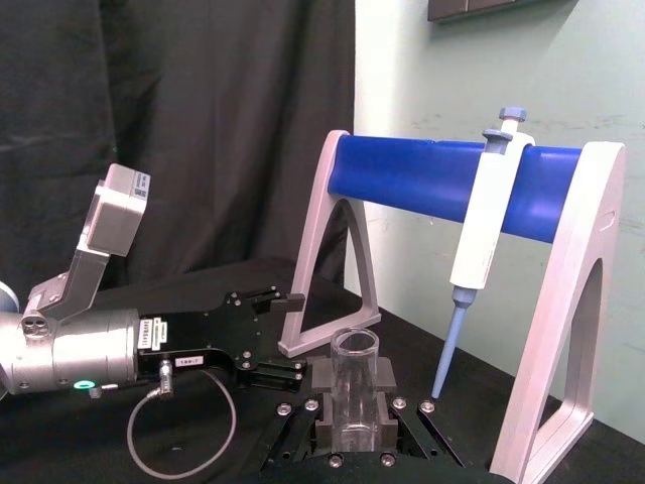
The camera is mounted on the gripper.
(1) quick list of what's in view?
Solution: robot arm, gripper jaws, clear tube, pipette, stand, cable, black curtain
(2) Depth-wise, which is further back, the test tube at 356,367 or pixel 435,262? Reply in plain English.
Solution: Between the test tube at 356,367 and pixel 435,262, the more distant from the lens is pixel 435,262.
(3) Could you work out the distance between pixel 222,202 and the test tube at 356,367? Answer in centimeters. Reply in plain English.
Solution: The vector from pixel 222,202 to the test tube at 356,367 has a length of 69.2 centimetres.
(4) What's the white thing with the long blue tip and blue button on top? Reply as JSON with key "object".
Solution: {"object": "pipette"}
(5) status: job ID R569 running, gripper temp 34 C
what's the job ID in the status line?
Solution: R569
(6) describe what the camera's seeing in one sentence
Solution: A gripper at the bottom edge holds a clear tube on a black-covered table, with another robot arm on the left and a pipette hanging on a blue and light grey stand on the right.
